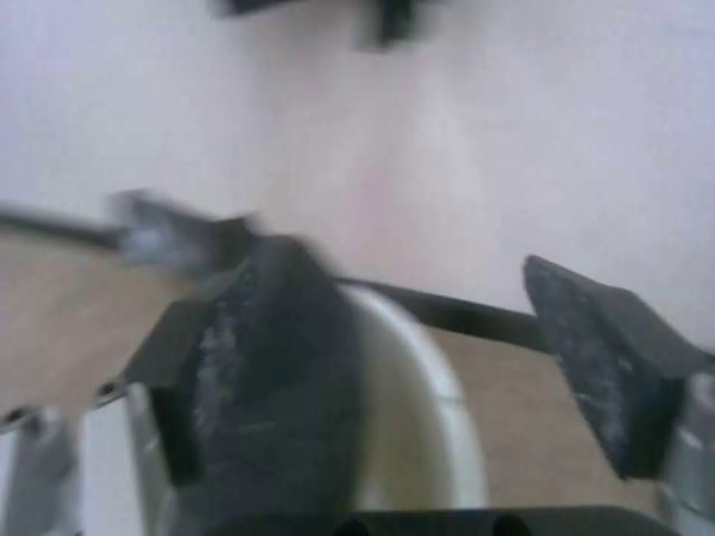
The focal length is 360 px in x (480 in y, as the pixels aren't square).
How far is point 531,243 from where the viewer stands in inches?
20.62

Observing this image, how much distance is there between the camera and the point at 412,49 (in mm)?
402
